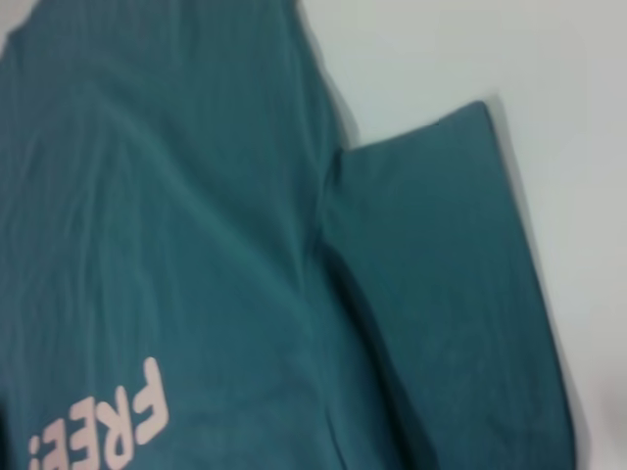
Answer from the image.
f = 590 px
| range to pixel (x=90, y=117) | 497 millimetres |
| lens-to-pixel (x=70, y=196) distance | 493 millimetres |
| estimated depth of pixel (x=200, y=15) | 418 millimetres |
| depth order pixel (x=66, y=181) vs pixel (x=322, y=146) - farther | pixel (x=66, y=181) |
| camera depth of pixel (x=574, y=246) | 222 millimetres |
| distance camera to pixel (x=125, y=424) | 380 millimetres |
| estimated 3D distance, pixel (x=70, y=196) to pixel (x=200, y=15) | 188 millimetres |
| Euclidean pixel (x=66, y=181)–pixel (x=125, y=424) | 226 millimetres |
